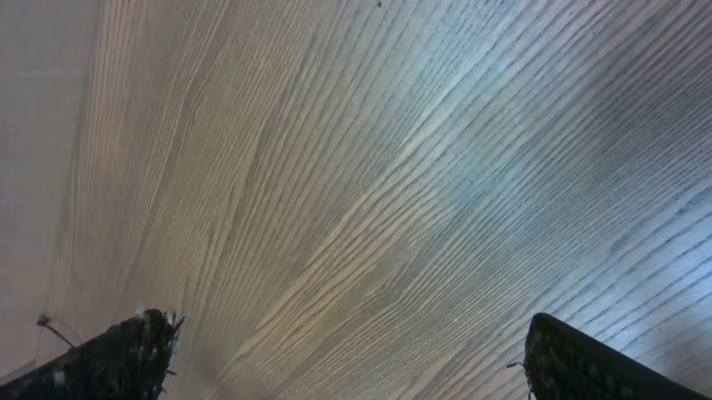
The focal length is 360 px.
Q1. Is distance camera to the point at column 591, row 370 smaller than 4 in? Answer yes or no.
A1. Yes

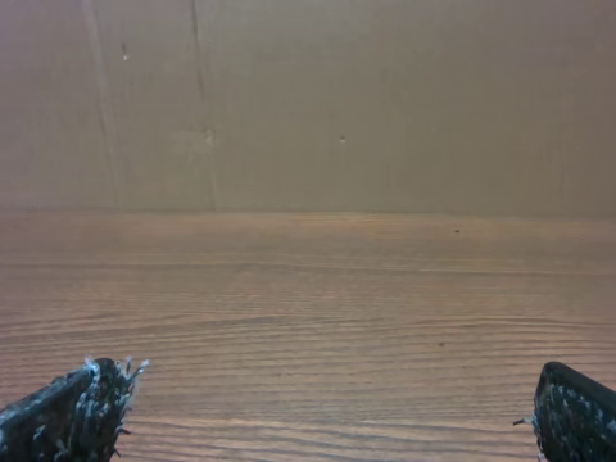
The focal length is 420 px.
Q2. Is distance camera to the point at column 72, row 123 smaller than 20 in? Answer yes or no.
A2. No

